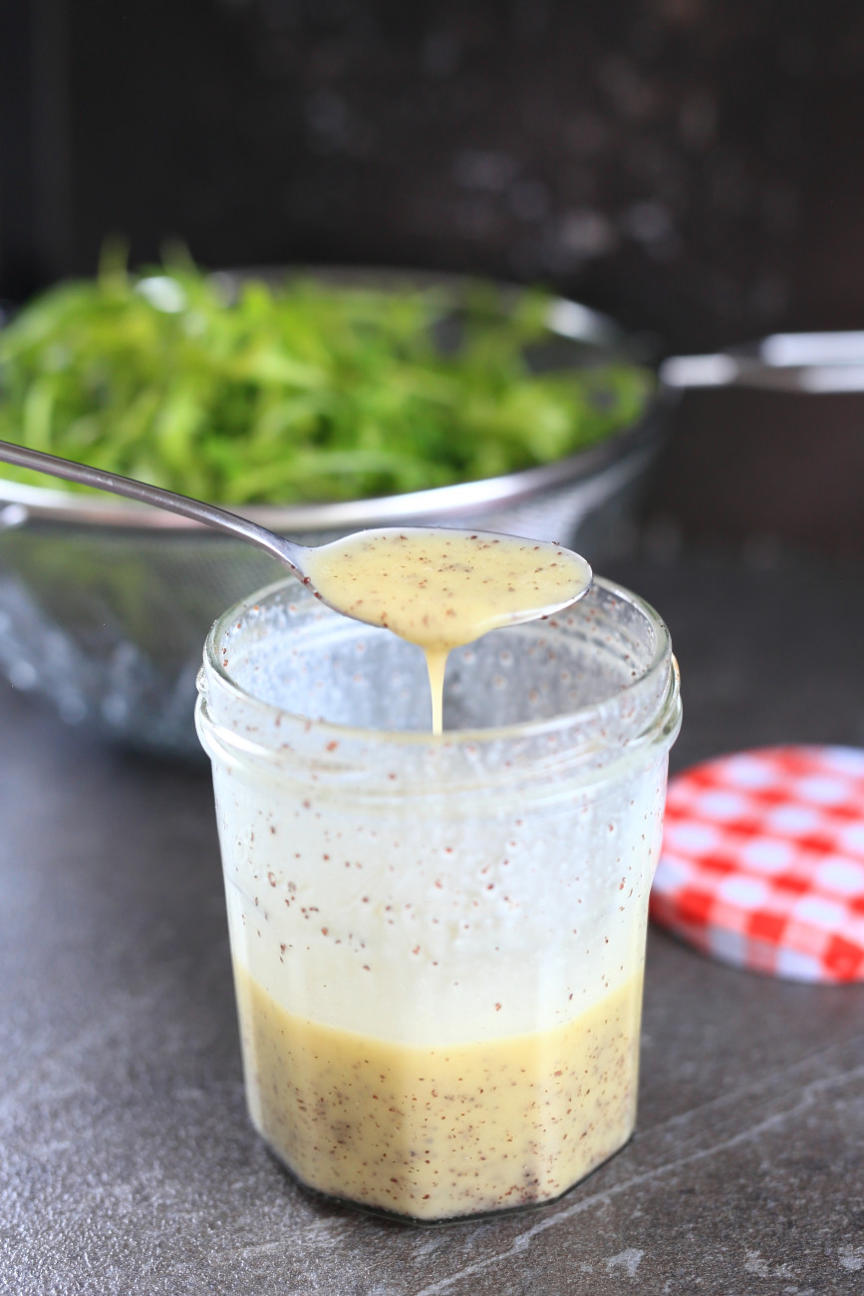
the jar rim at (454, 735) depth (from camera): 0.340 m.
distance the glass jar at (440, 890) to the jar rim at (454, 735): 0.029 m.
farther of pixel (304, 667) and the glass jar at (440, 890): Pixel (304, 667).
